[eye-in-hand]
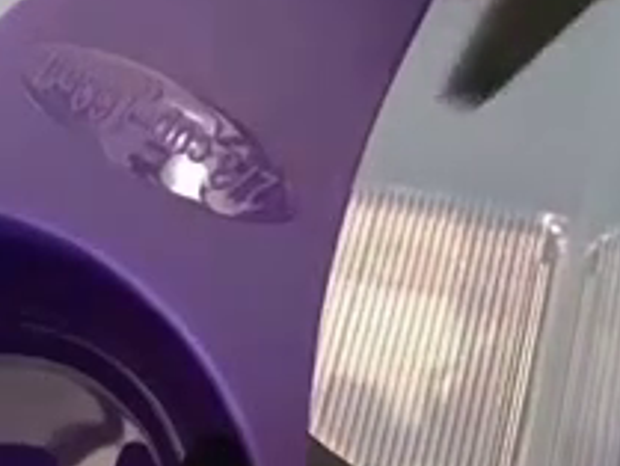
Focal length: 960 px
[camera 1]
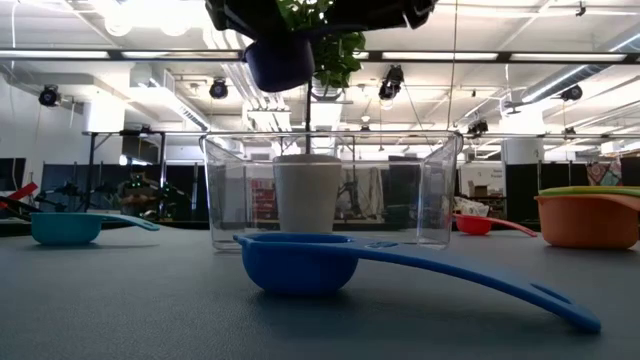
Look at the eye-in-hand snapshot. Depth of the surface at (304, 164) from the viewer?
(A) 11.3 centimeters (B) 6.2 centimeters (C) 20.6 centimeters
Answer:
A
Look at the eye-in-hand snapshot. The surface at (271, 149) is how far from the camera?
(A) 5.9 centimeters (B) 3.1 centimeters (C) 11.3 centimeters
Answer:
C
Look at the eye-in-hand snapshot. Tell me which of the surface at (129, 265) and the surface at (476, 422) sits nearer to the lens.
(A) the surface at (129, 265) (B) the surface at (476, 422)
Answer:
A
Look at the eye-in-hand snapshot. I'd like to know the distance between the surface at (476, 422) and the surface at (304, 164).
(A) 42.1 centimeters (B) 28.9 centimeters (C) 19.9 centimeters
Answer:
C
